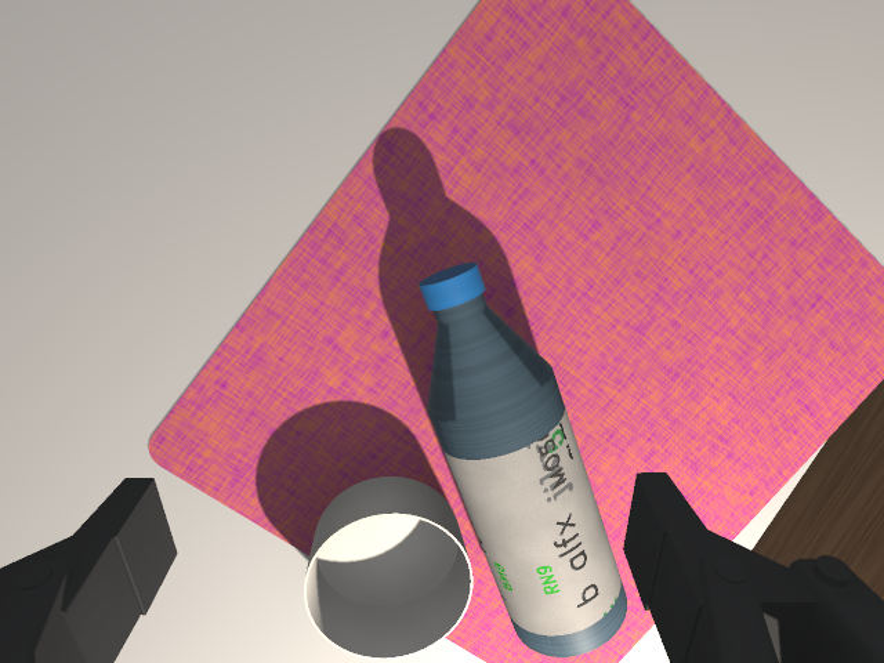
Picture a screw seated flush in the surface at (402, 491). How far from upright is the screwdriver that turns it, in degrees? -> 88°.
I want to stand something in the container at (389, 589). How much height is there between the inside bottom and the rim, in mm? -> 39 millimetres.
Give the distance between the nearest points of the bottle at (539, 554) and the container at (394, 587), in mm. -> 8 millimetres.
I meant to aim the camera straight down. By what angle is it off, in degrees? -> 15°.
